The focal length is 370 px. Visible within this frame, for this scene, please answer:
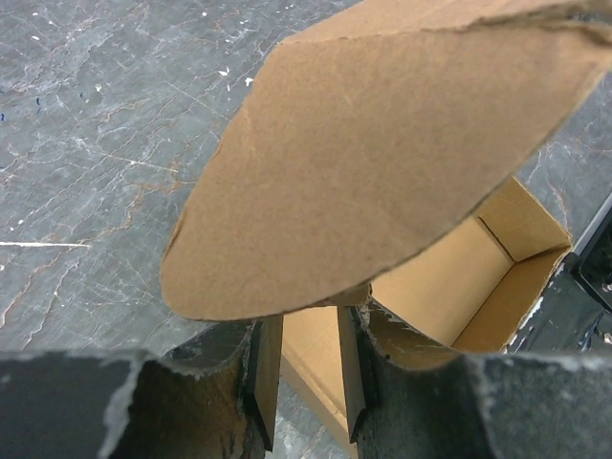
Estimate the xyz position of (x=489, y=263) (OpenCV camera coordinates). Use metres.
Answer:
(0.170, 0.033, 0.356)

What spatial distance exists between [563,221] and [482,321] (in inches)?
7.69

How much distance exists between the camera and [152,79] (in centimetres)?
33.6

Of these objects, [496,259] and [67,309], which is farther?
[496,259]

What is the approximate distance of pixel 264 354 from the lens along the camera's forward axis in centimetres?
8.6

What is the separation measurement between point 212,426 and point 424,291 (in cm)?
29.4

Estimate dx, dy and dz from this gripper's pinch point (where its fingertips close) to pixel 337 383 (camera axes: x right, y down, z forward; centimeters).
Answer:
(2.2, 9.9, 13.5)

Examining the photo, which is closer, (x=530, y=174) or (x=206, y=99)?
(x=206, y=99)

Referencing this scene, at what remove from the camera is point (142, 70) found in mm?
336

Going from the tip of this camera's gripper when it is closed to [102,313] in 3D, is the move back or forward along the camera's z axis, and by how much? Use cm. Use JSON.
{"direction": "forward", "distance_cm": 11.2}

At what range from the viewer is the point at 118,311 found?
0.869 ft

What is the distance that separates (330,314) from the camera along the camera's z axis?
30.2 centimetres

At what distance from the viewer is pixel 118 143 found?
0.307 m

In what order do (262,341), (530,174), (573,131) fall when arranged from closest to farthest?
(262,341) < (530,174) < (573,131)

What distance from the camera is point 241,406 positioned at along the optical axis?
6.3 centimetres

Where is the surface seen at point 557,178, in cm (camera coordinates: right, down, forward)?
(29.6, -6.1, 44.5)

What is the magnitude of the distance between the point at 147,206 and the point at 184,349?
0.808 ft

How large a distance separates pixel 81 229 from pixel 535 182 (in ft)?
1.514

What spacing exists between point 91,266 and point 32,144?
0.110 meters

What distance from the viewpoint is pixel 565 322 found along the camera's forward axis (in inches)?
14.58

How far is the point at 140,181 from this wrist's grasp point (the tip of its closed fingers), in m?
0.213

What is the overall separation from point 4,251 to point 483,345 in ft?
1.188

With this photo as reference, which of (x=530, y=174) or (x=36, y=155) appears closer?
(x=36, y=155)

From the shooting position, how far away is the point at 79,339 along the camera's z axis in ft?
0.828

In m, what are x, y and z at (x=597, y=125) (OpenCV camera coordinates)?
(0.389, -0.141, 0.503)

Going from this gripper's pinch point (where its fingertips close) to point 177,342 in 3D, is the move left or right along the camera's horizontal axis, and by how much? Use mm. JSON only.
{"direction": "left", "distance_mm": 95}

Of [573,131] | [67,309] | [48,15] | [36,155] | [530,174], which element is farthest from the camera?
[573,131]
